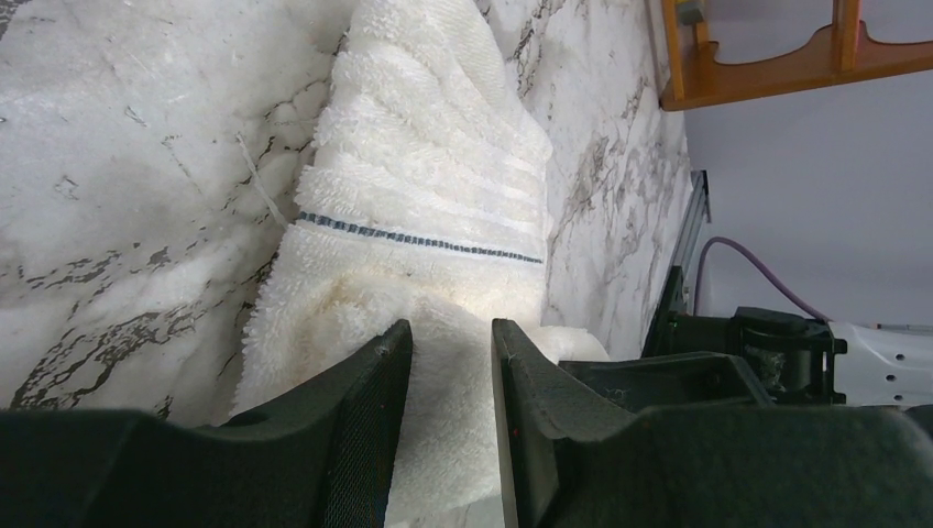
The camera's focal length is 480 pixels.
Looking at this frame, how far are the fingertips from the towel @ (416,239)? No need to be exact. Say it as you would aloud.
Three centimetres.
